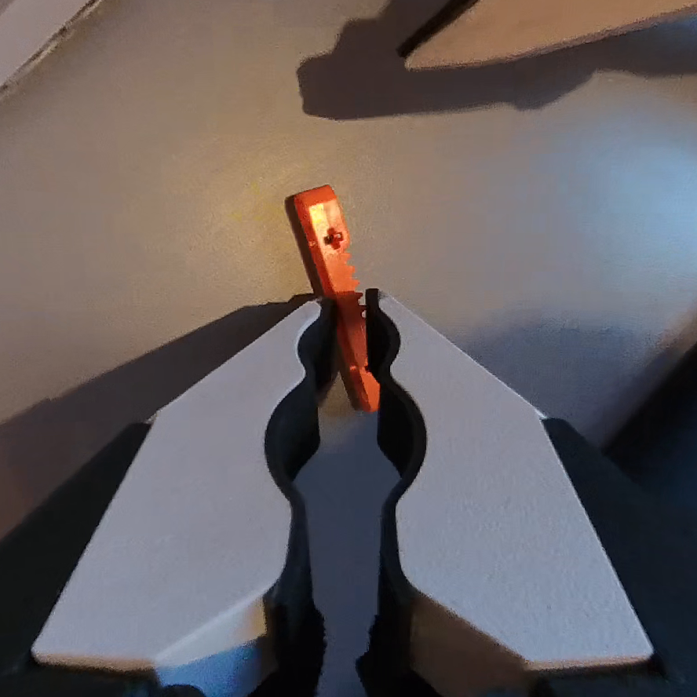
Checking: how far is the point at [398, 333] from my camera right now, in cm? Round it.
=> 12 cm
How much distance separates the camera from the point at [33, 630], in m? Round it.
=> 0.07 m
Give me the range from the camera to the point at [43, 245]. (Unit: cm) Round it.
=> 13 cm
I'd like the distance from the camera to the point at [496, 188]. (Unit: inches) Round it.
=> 7 in
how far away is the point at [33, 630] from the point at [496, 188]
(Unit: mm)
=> 146 mm
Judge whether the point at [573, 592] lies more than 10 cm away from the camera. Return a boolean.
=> false
